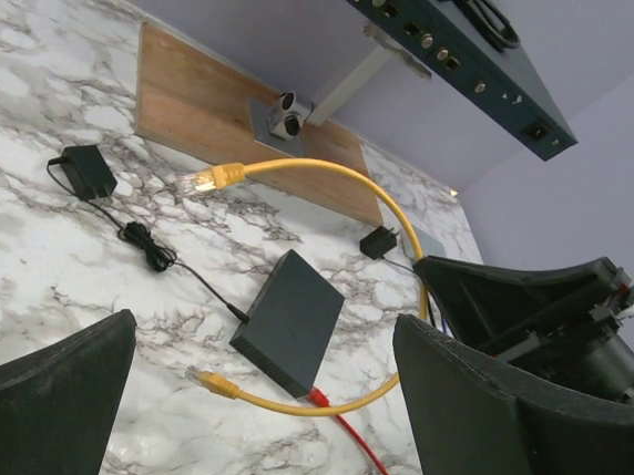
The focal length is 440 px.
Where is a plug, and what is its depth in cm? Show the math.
Location: (85, 168)
Edge pixels: (71, 185), (102, 157)
Apparent size = sqrt((102 - 71)^2 + (185 - 157)^2) = 42 px
True size ≈ 4.2 cm
Depth = focal length * true size / apparent size = 440 * 4.2 / 42 = 44.0 cm
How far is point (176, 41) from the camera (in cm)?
64.7
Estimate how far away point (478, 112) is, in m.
0.896
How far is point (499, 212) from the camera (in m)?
1.021
